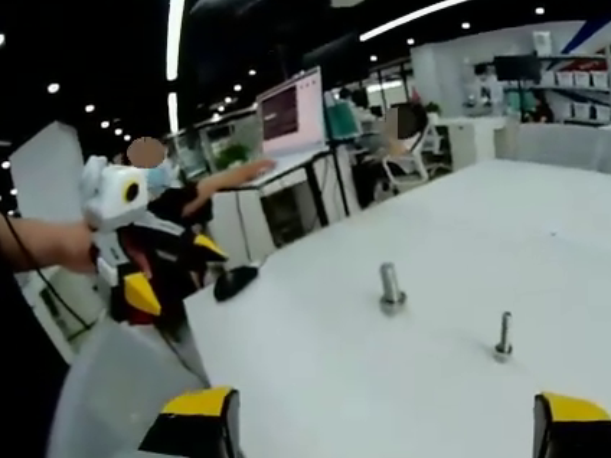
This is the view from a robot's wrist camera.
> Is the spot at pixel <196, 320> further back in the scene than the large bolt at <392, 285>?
Yes.
